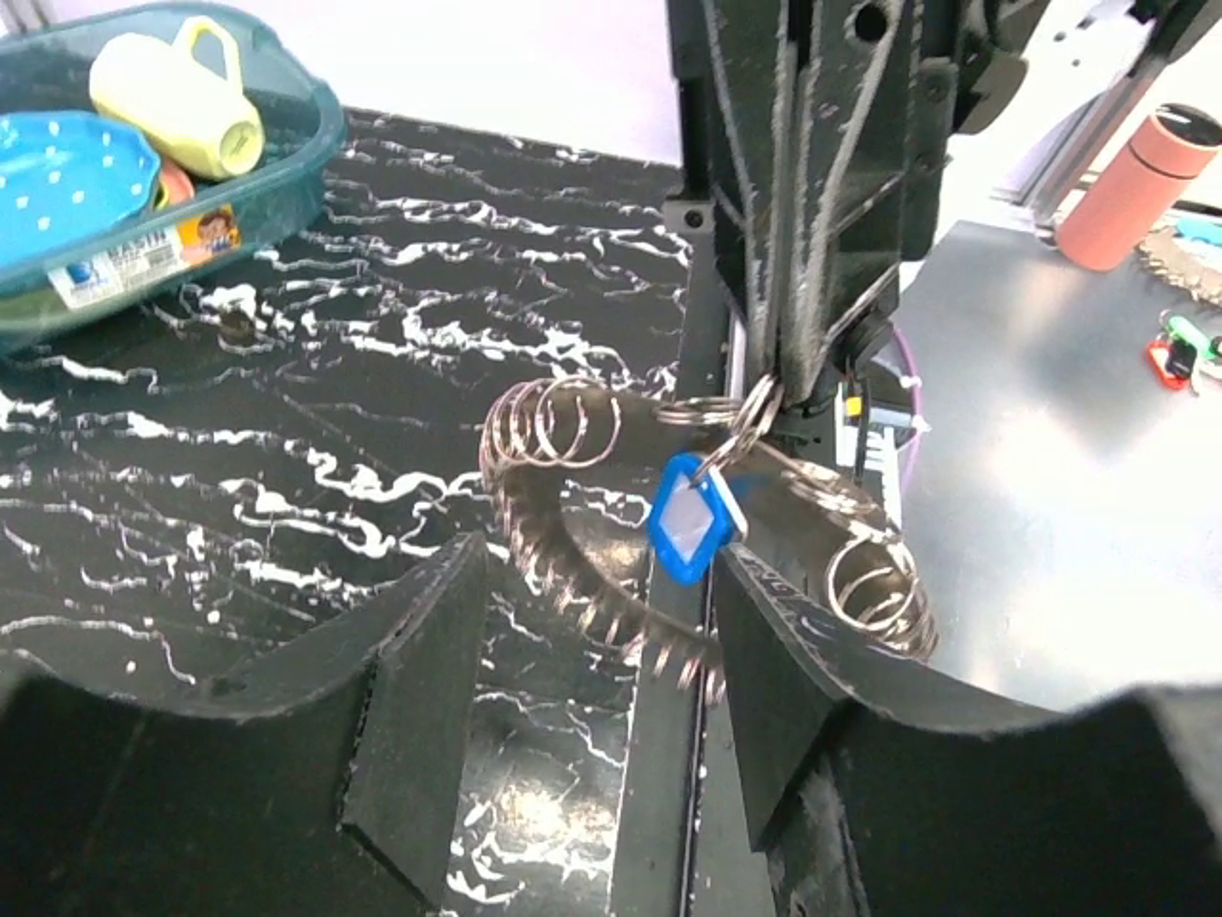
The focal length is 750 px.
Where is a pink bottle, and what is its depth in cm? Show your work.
Location: (1169, 151)
Edges: (1112, 163), (1165, 209)
Span in the image = sqrt((1165 - 1112)^2 + (209 - 163)^2) = 70 px
Physical span ≈ 6.1 cm
Depth = focal length * physical span / span in the image = 750 * 6.1 / 70 = 65.4 cm
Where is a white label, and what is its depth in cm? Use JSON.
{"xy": [149, 258], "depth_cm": 51.8}
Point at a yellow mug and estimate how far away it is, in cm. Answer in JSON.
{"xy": [149, 85], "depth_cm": 57.6}
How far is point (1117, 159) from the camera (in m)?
0.644
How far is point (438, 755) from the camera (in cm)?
10.9
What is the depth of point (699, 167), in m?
0.221
